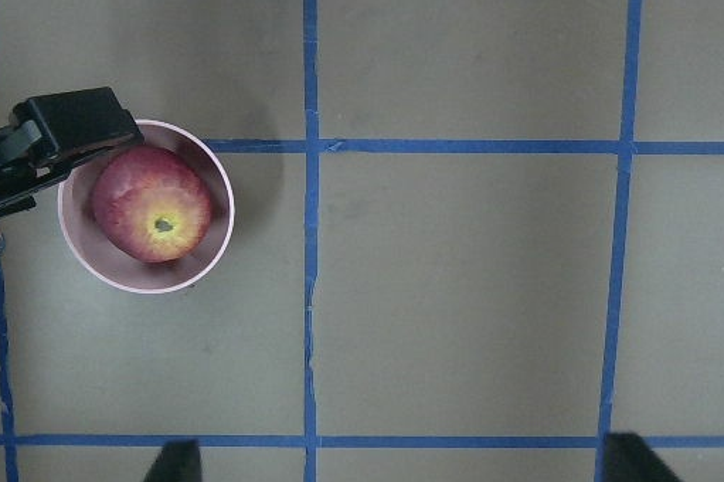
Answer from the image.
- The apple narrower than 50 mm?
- No.
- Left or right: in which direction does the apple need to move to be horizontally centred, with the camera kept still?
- Right.
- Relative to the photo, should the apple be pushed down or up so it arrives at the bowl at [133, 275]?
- Down.
